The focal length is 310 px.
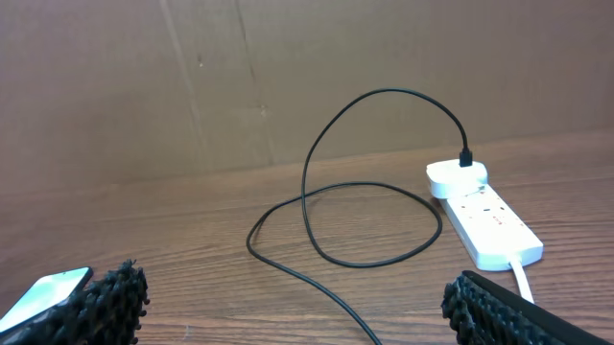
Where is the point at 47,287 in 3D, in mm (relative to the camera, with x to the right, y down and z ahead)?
(-339, 154, 408)

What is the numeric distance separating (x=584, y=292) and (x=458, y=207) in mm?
136

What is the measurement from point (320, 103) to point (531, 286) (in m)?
0.431

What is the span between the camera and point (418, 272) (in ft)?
1.083

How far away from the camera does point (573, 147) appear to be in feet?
1.650

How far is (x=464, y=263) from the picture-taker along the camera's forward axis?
329 millimetres

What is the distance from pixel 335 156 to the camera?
639 millimetres

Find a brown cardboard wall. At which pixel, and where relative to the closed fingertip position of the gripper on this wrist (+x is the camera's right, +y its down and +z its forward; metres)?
(240, 78), offset (-0.123, -0.214, 0.505)

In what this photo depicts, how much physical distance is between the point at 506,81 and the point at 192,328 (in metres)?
0.608

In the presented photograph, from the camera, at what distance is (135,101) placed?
0.648m

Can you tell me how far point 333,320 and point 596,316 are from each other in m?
0.217

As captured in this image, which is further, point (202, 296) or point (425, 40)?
point (425, 40)

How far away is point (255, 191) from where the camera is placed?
56.7cm

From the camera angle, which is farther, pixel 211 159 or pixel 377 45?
pixel 211 159

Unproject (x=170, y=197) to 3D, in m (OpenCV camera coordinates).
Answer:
(-0.262, 0.053, 0.609)

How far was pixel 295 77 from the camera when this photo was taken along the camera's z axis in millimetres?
585

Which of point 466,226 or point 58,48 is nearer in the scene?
point 466,226

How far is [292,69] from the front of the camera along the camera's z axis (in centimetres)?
58.0
